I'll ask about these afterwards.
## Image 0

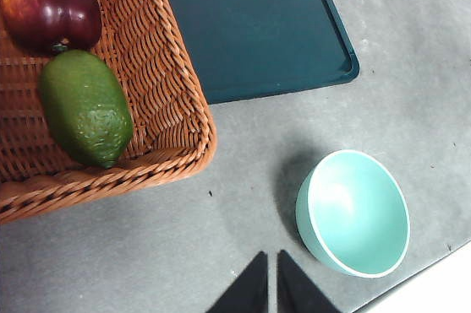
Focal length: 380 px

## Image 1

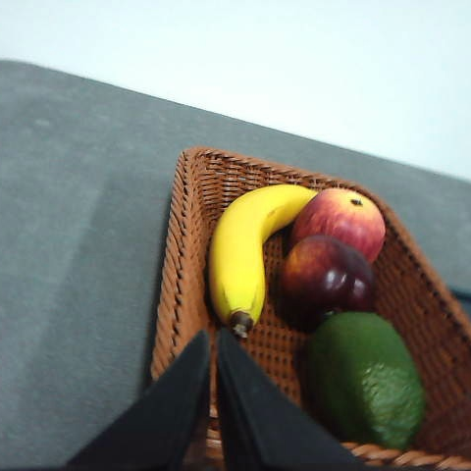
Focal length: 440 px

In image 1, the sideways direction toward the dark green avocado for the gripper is right.
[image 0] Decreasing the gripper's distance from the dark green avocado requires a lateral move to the left.
